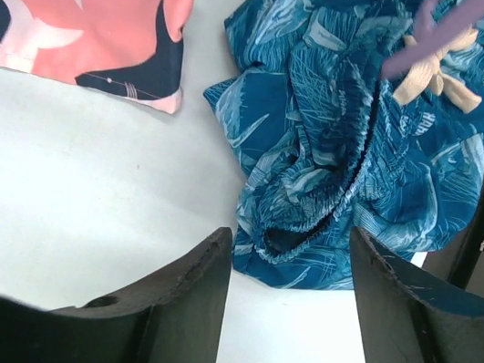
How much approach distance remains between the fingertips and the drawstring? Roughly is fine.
about 110 millimeters

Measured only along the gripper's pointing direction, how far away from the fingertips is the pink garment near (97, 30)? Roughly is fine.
about 180 millimeters

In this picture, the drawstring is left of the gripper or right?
right

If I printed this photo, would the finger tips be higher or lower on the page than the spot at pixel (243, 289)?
higher

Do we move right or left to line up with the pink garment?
left

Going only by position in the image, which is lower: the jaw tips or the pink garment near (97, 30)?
the jaw tips

